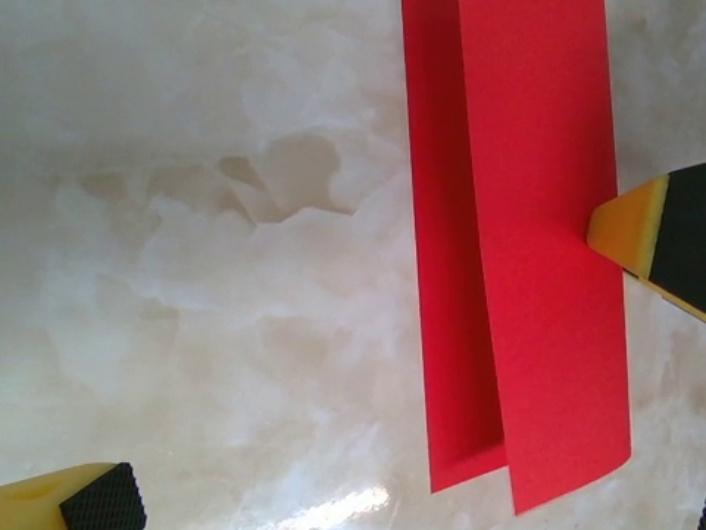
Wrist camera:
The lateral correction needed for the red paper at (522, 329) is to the right.
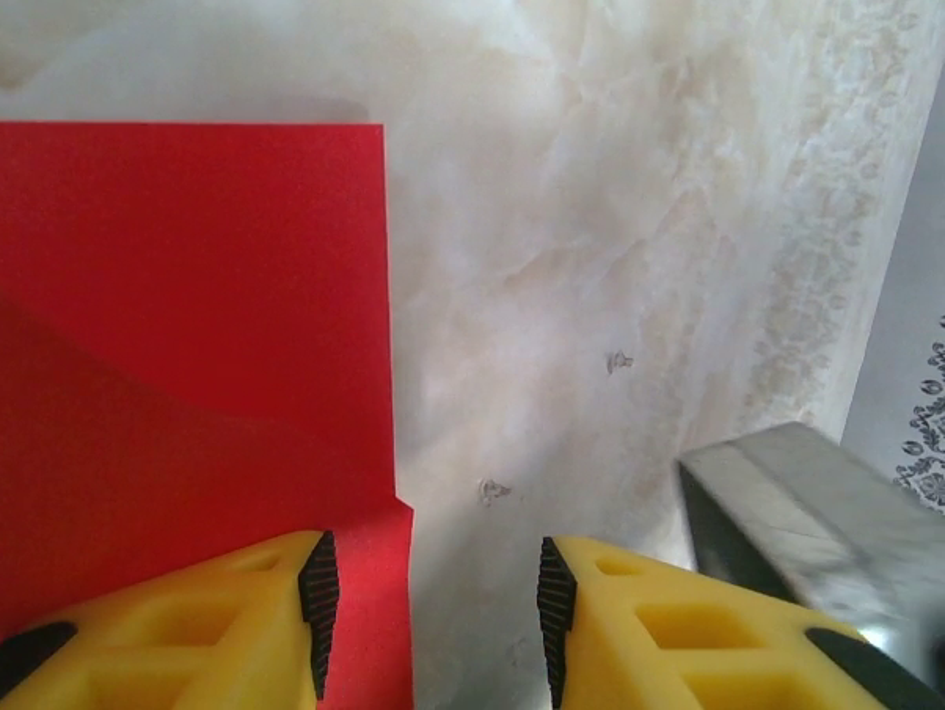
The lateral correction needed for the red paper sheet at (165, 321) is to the left.
